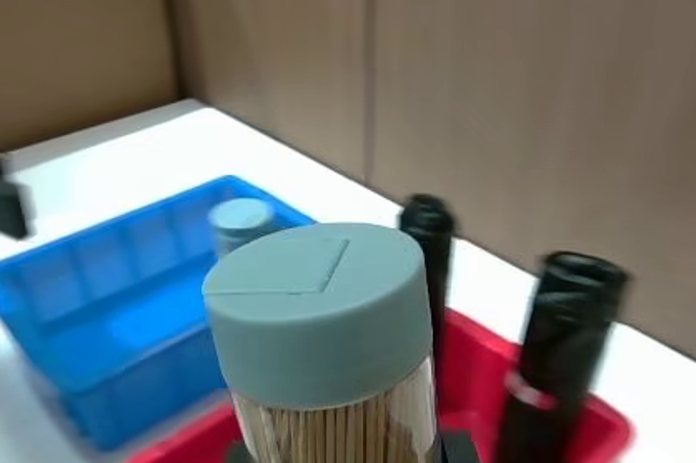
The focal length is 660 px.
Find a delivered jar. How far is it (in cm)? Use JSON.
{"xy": [317, 308], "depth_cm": 11.7}
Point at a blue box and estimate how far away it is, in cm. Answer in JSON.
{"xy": [102, 305], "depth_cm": 56.7}
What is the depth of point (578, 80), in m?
0.498
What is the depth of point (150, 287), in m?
0.591
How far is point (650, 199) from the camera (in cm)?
49.0
